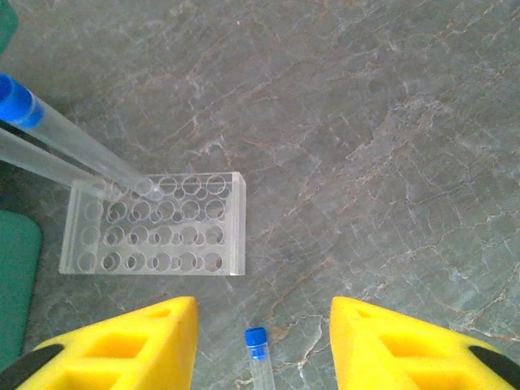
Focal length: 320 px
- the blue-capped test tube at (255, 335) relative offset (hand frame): Left: 0 inches, down: 5 inches and forward: 4 inches
